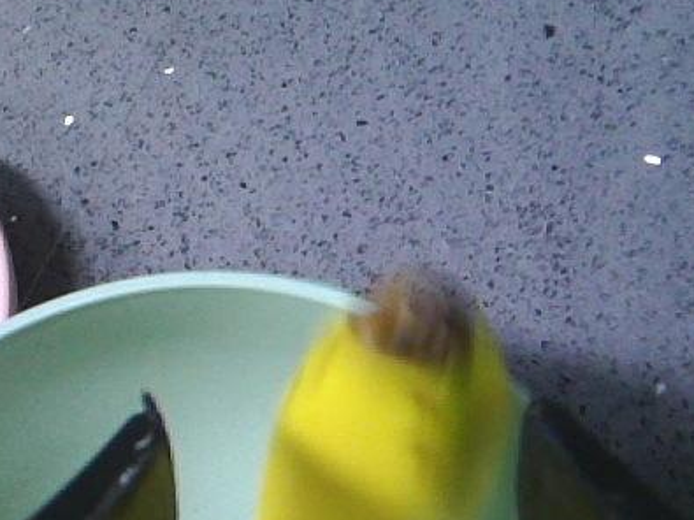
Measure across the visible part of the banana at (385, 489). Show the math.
Real size ≈ 3.8 cm
Endpoints: (270, 462), (482, 513)
Size in pixels = sqrt((482 - 270)^2 + (513 - 462)^2) = 218 px
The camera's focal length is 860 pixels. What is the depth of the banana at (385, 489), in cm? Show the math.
Depth = focal length * real size / size in pixels = 860 * 3.8 / 218 = 15.0 cm
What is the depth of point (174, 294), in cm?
17.7
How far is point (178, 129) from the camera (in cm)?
32.1
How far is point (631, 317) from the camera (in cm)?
24.9
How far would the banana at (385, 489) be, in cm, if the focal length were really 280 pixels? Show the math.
Depth = focal length * real size / size in pixels = 280 * 3.8 / 218 = 4.9 cm
